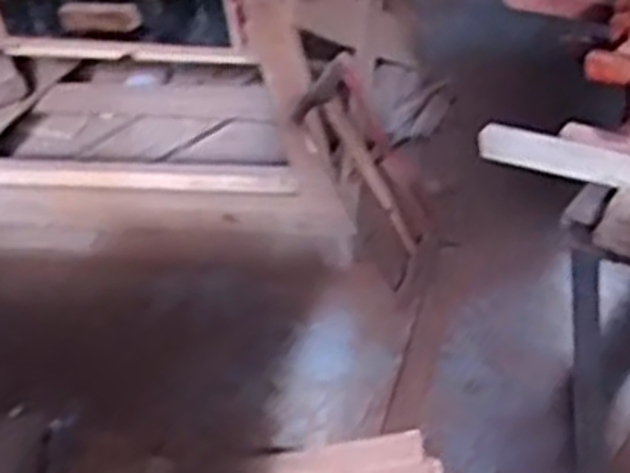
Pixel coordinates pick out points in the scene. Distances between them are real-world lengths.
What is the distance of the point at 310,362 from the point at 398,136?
1.842 feet

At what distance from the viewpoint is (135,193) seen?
2100 mm

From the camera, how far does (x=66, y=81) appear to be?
243.5 cm

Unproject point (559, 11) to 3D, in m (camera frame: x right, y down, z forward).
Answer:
(0.308, -0.285, 1.301)

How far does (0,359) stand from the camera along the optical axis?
2.070 metres

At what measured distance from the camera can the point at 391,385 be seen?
1.835 meters

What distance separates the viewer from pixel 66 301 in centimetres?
211.5

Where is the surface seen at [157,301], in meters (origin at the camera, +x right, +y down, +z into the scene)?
(-0.287, 0.121, 2.101)

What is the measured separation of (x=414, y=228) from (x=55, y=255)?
28.94 inches

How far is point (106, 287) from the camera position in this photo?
82.98 inches

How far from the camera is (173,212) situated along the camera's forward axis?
204.3 cm

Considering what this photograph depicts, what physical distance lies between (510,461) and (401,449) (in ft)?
3.195

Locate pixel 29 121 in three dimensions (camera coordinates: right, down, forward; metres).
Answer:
(-0.625, -0.263, 2.531)

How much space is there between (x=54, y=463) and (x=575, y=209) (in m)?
0.522

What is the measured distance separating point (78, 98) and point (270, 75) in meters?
0.782

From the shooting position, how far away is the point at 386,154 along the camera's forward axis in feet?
6.839

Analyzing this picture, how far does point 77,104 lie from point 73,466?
169.8 centimetres

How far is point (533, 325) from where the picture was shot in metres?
1.908
